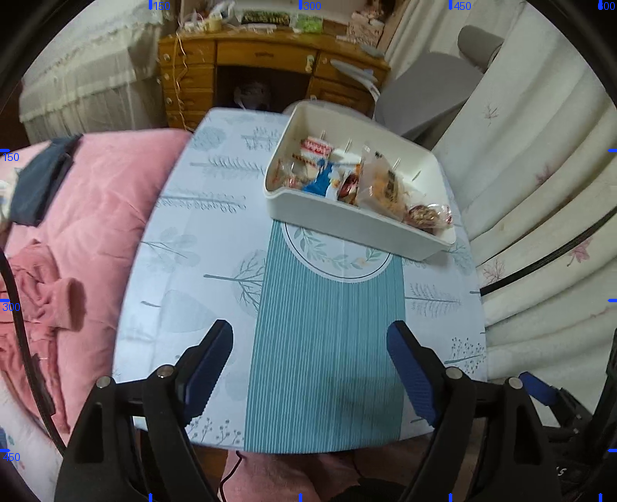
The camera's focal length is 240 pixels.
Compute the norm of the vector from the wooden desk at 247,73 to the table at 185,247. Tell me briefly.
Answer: 1478mm
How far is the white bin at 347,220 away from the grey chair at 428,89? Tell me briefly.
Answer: Approximately 655mm.
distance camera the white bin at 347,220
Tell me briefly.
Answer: About 325mm from the camera.
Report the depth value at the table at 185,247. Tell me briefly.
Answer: That's 315mm.
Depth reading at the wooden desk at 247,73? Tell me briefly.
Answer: Roughly 1153mm.
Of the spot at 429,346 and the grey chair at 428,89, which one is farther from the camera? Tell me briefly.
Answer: My answer is the grey chair at 428,89.
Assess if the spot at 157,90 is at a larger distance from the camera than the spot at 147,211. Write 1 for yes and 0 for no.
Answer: 1
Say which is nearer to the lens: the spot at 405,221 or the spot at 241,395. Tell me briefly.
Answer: The spot at 241,395 is closest.
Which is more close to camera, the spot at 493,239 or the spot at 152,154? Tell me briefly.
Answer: The spot at 493,239 sits closer.
